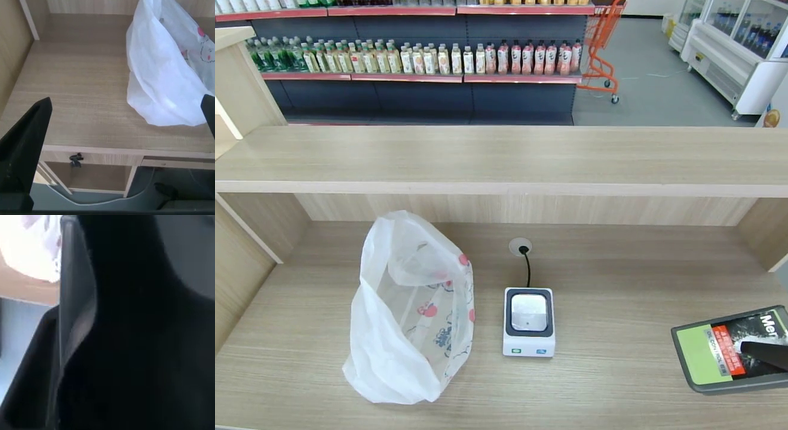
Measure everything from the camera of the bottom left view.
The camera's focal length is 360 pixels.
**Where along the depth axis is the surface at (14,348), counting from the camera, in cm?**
Maybe 197.8 cm.

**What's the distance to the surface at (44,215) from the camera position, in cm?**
About 61.6 cm.

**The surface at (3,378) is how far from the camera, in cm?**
The surface at (3,378) sits about 205.6 cm away.

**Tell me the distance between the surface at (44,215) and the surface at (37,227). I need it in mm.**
Approximately 25 mm.

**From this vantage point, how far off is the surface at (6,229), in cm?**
About 52.4 cm from the camera.

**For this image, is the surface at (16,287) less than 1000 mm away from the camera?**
yes

